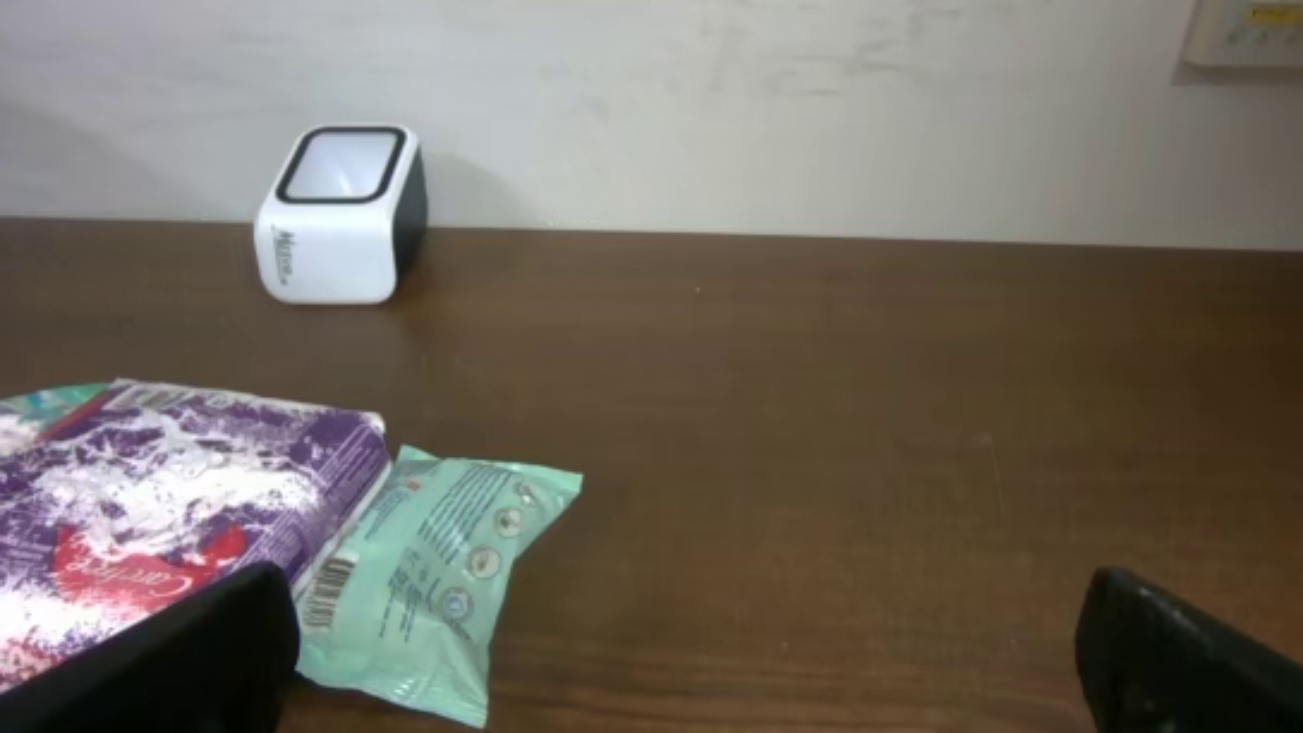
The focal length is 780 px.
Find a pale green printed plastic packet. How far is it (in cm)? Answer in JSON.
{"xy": [401, 604], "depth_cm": 25.6}
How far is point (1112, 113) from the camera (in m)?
0.56
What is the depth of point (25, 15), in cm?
57.0
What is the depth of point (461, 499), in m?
0.30
